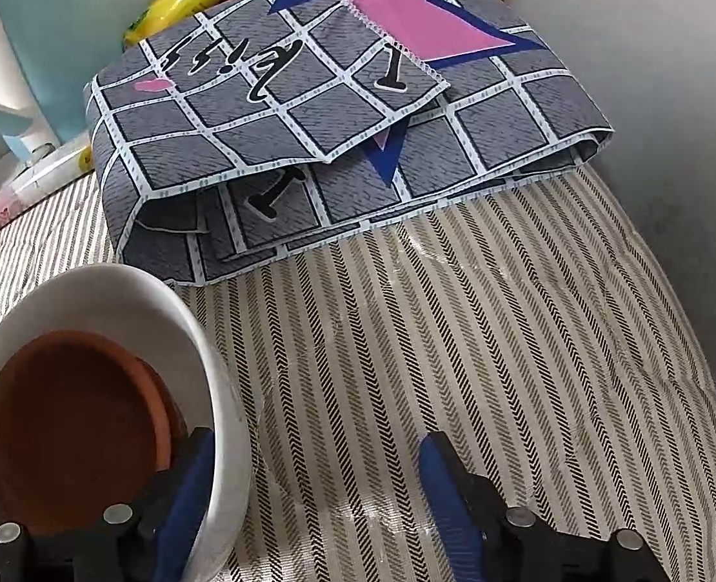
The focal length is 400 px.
### Could you estimate how far point (580, 99) is from the camera in inches? Number only.
6

### Could you estimate how far point (2, 328) is from the camera in inches? Number only.
4

### Could you estimate how far point (331, 495) is from the camera in inches? Number only.
5

